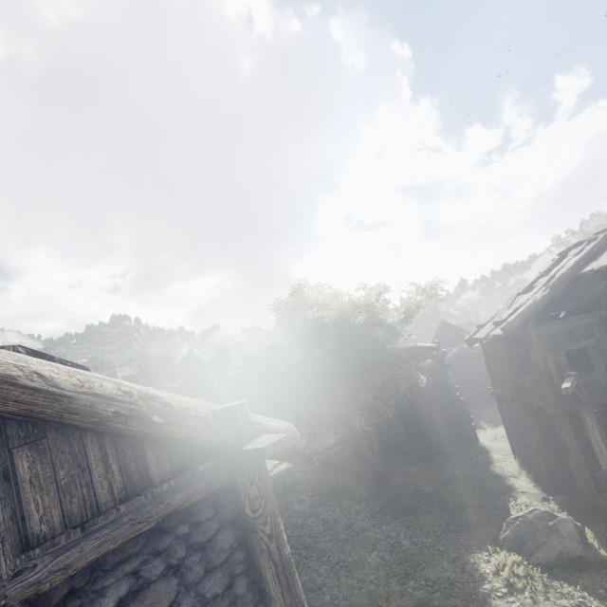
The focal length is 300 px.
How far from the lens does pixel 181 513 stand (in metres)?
3.16

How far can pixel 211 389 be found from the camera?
39.8m

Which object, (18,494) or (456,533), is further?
(456,533)

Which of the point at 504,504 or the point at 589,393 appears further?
the point at 504,504

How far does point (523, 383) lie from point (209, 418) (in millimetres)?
14282

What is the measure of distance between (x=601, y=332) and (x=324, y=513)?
1335cm

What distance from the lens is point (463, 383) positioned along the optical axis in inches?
1243

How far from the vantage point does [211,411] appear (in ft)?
12.1

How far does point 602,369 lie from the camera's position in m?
10.9

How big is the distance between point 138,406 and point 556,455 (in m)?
16.2

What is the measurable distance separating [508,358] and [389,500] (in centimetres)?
833

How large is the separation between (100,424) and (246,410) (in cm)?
168

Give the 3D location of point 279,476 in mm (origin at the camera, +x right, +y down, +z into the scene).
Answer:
(-1386, 9918, 17391)

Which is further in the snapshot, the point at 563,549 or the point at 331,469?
the point at 331,469

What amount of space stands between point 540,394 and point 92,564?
14.4 meters

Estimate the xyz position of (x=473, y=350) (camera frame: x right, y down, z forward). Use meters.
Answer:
(17.01, 4.69, 30.33)

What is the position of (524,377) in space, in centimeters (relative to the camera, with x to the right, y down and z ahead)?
(913, 307, 1251)

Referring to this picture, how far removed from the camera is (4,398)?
2375mm

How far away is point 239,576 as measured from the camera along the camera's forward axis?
336cm

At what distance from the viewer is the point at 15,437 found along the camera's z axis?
246 cm

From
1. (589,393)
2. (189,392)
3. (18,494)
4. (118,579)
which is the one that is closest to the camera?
(18,494)

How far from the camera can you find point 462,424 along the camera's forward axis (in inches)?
811

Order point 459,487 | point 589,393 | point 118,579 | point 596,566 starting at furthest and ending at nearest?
point 459,487 → point 589,393 → point 596,566 → point 118,579
